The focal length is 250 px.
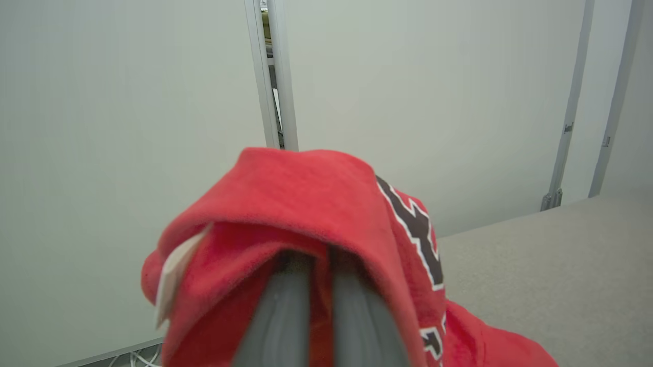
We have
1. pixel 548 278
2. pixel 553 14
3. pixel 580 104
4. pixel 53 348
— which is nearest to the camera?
pixel 548 278

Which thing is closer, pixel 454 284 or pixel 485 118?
pixel 454 284

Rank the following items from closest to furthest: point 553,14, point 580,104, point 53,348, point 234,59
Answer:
point 234,59, point 53,348, point 553,14, point 580,104

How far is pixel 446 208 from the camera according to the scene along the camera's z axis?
2.846 ft

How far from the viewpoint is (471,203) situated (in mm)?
901

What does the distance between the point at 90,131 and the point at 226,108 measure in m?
0.263

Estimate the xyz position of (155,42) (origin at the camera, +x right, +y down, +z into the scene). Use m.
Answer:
(-0.328, -0.271, 0.462)

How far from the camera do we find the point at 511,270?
411 mm

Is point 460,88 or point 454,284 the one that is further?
point 460,88

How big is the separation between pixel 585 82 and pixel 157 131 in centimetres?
131.0

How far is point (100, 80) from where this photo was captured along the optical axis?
0.451 meters

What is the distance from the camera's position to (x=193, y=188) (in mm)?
574

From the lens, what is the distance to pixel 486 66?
0.717 m

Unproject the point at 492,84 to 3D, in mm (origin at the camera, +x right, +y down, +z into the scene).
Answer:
(503, -299, 746)

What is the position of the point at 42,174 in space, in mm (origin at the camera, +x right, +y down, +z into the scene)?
(-566, -17, 464)

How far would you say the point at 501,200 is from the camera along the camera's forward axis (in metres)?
0.952

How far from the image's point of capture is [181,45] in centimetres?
47.8

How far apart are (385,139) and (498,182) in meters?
0.526

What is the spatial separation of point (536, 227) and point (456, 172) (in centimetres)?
32.0

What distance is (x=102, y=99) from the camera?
461 millimetres

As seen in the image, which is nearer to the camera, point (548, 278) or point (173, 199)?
point (548, 278)

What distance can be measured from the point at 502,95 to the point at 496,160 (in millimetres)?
223

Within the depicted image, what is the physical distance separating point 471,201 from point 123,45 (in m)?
1.056
